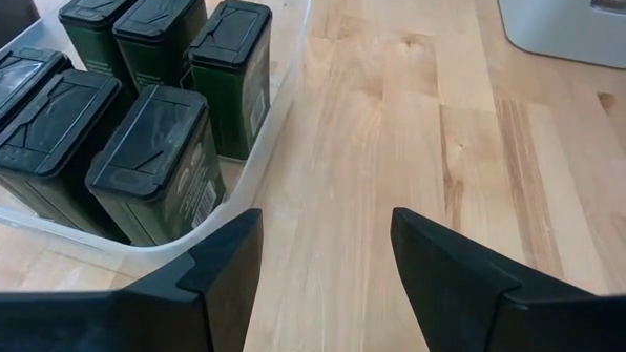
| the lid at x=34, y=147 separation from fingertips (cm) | 11.6 |
